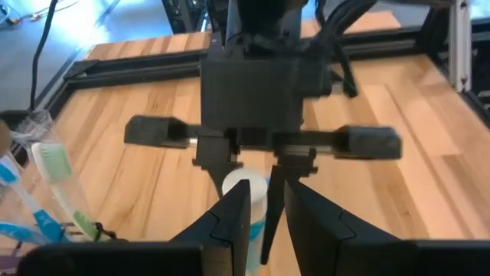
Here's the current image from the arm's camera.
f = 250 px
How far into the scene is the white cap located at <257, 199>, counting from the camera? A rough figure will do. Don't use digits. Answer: twelve centimetres
